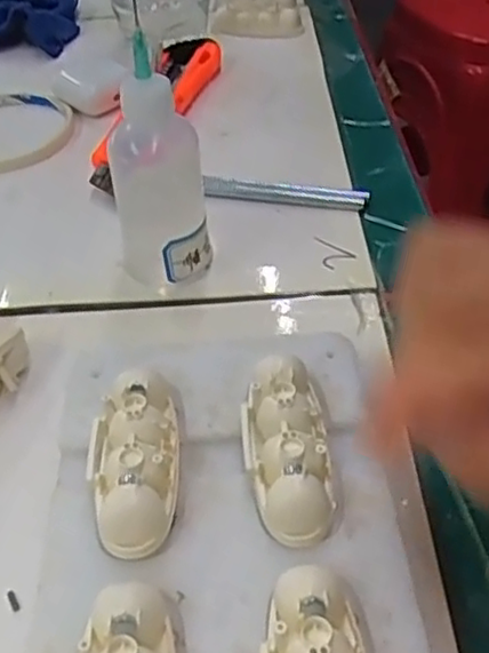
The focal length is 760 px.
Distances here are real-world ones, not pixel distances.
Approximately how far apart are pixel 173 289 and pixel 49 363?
0.059 meters

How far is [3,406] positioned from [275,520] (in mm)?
123

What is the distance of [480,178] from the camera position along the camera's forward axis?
1.413 meters

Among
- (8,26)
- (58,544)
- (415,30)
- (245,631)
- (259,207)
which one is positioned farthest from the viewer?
(415,30)

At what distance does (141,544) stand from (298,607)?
0.048 metres

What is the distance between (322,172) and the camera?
0.397 m

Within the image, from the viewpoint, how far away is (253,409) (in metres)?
0.240

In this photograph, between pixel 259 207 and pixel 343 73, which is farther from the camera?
pixel 343 73

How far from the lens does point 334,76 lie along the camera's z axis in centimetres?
45.8

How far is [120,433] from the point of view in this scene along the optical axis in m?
0.233

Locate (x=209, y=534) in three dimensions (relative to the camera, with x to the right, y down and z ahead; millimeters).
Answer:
(-10, 59, 219)

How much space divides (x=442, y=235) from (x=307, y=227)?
163mm

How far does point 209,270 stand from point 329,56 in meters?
0.219

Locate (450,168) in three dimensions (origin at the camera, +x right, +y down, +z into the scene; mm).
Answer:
(389, -297, 1402)

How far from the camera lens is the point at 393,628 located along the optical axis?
0.198 meters

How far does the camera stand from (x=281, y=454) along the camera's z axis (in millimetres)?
220

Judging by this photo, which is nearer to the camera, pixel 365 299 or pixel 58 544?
pixel 58 544

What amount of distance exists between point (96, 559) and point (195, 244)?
0.477 feet

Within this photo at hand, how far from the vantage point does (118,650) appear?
18.4 cm

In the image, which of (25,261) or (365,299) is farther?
(25,261)

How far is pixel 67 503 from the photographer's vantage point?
0.232 m

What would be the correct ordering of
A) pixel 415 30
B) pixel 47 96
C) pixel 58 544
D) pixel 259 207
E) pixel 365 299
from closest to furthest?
pixel 58 544 < pixel 365 299 < pixel 259 207 < pixel 47 96 < pixel 415 30

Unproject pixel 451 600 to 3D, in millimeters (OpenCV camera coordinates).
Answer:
(59, 78, 222)
